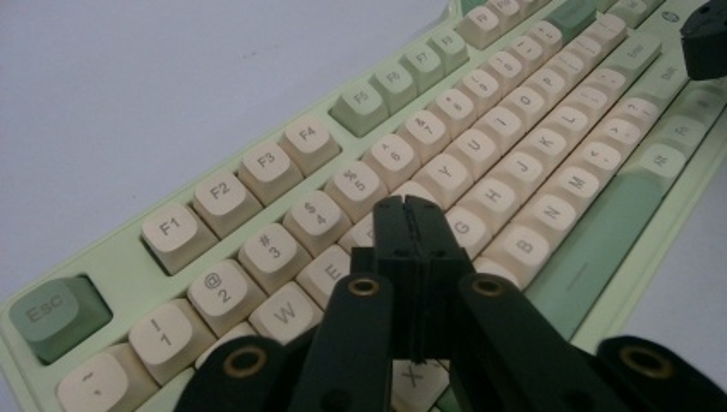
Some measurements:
**Question:** Width of the key at [273, 258] please.
**Answer:** 1.7cm.

**Question:** Looking at this photo, what's the depth of the keyboard at [534, 119]?
**Answer:** 16.1cm.

